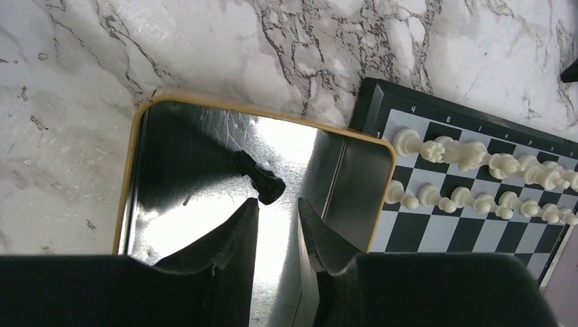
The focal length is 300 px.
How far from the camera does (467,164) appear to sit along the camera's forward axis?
0.17 metres

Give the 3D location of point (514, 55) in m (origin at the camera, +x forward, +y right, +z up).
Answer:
(0.220, 0.168, 0.084)

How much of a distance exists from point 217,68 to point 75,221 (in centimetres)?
10.4

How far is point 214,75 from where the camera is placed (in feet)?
0.49

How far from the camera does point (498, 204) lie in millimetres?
239

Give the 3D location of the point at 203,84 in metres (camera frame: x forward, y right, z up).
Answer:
(0.148, -0.044, 0.041)

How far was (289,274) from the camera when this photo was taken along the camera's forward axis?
0.657 feet

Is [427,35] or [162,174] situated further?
[427,35]

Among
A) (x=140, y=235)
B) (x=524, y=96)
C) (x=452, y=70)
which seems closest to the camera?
(x=140, y=235)

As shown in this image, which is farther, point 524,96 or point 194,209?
point 524,96

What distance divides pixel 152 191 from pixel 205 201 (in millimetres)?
28

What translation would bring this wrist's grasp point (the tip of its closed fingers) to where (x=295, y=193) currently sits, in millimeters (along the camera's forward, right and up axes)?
(34, 9, 2)

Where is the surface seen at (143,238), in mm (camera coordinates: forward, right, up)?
(156, -79, -38)

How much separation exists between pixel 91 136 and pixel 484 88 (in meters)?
0.26

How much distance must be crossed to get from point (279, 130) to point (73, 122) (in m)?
0.10

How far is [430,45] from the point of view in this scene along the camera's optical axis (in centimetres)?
19.0

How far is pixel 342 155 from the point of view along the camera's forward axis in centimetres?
18.4

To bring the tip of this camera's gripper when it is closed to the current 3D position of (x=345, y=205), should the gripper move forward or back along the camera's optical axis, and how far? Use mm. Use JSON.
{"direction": "forward", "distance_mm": 28}

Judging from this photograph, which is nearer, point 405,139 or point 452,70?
point 405,139

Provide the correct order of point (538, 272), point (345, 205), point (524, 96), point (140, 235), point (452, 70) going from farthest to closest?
point (538, 272) → point (524, 96) → point (452, 70) → point (345, 205) → point (140, 235)

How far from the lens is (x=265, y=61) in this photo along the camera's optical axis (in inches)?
6.12

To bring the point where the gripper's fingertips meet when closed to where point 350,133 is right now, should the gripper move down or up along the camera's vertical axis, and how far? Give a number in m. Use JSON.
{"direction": "up", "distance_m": 0.033}

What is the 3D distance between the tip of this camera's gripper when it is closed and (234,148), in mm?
39

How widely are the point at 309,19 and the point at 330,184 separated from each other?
0.10 m

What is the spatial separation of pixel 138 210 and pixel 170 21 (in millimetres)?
94

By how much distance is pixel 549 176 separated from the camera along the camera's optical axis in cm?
18.6

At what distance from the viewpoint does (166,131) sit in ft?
0.47
